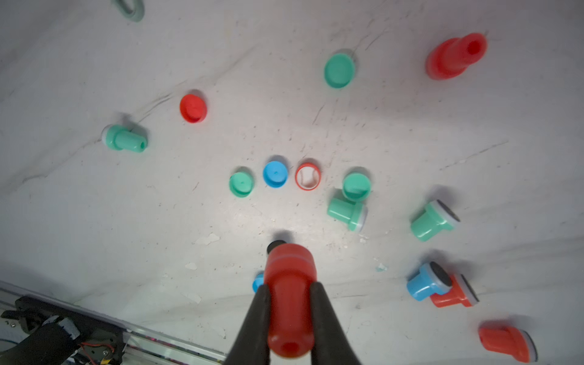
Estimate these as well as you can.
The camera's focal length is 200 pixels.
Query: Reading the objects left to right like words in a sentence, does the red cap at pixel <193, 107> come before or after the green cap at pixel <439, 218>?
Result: Before.
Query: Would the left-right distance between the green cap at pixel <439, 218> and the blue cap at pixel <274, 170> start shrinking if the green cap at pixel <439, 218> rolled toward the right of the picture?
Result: No.
